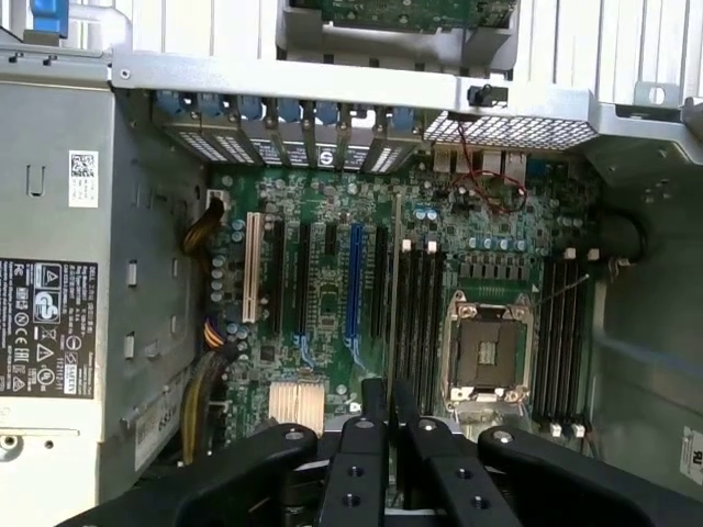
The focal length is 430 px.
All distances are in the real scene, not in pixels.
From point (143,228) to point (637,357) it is 0.352 m.
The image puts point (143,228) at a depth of 0.237 m.
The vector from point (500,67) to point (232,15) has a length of 0.232 m.
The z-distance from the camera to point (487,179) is 0.355 m.
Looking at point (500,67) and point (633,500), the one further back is point (500,67).
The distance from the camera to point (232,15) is 0.358 m.
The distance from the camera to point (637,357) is 0.322 m.
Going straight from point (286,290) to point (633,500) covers 0.293 m.
